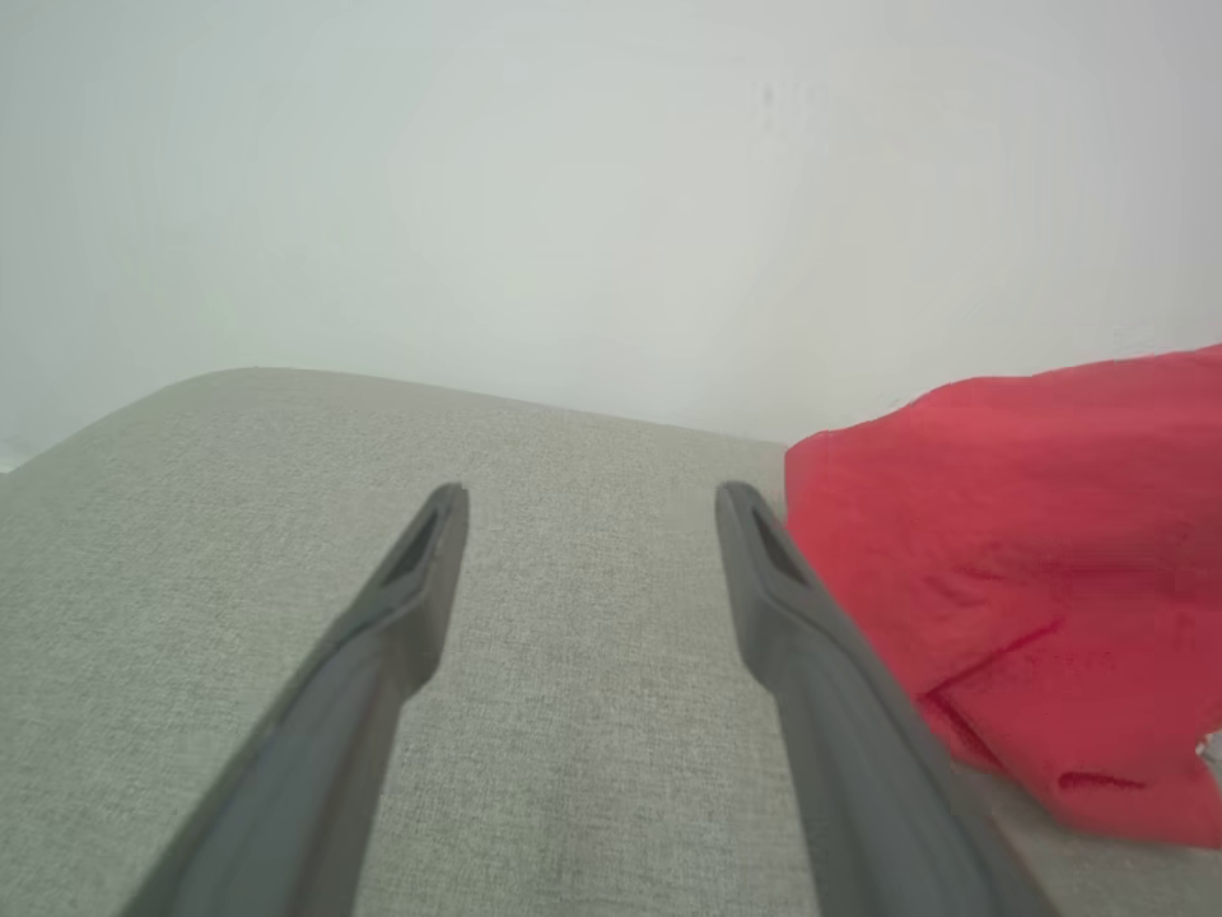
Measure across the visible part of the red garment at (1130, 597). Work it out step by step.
Real size ≈ 17.1 cm
Opposite edges: (1083, 366), (1180, 842)
Size in the image = sqrt((1180 - 1083)^2 + (842 - 366)^2) = 486 px
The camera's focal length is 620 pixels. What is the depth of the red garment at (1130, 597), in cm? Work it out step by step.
Distance = focal length * real size / size in the image = 620 * 17.1 / 486 = 21.8 cm
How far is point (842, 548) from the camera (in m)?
0.264
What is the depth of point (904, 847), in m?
0.054
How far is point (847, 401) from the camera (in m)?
0.606
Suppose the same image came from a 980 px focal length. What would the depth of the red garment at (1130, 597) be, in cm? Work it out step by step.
Distance = focal length * real size / size in the image = 980 * 17.1 / 486 = 34.5 cm
